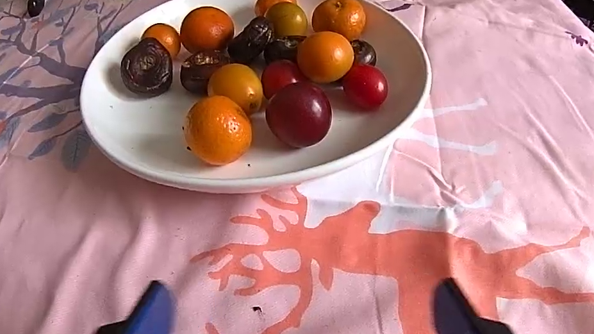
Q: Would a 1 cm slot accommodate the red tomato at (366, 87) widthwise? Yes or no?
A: No.
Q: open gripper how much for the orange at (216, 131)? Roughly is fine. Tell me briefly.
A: The orange at (216, 131) is approximately 4 cm in width.
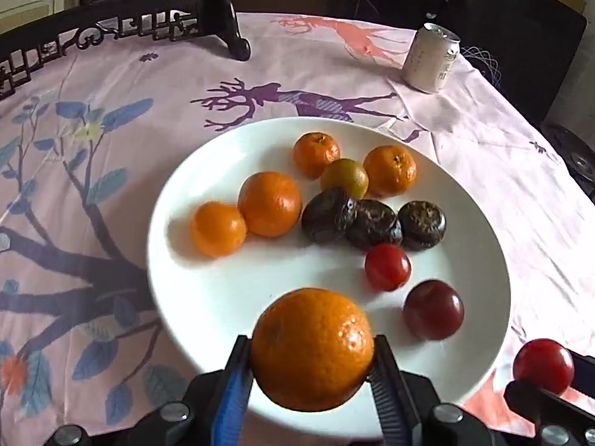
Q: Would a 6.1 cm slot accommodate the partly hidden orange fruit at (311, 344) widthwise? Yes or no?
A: Yes.
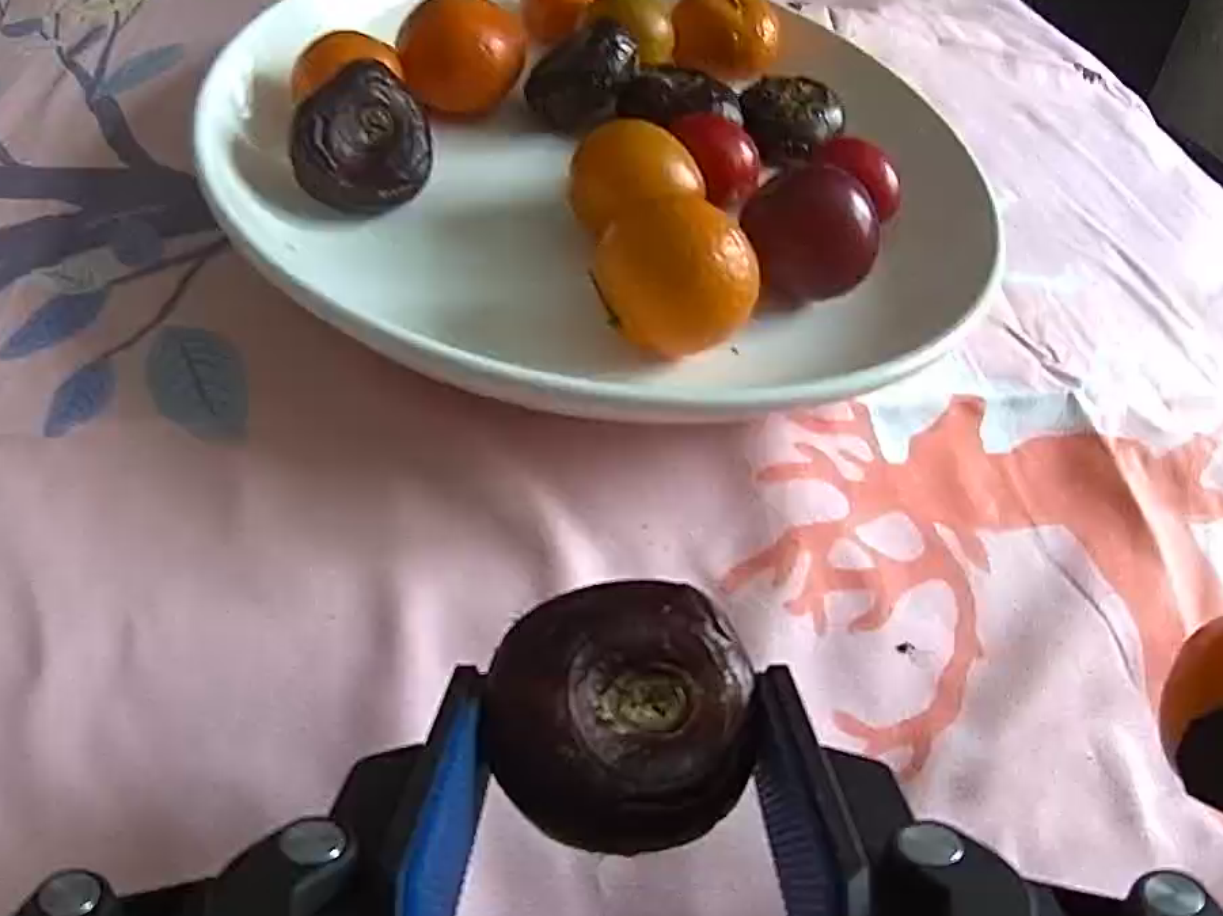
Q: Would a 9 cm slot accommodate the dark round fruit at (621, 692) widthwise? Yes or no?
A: Yes.
